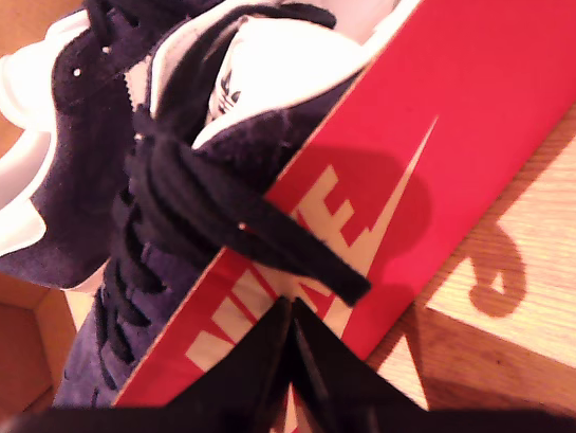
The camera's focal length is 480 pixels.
Is the point at <413, 352> or is the point at <256, 426> the farther one from the camera?
(A) the point at <413, 352> (B) the point at <256, 426>
A
How far is the point at <338, 424> from where the picture was taken?
(A) 7 cm (B) 4 cm
A
Compute the norm of the vector from the point at <466, 205> to the point at <413, 352>.
(A) 5 cm (B) 10 cm
A
How far away from the viewer does the point at <466, 205> sit?
(A) 34 cm (B) 16 cm
B
is the camera less than 6 cm away from the point at <182, 92>
(A) Yes (B) No
B
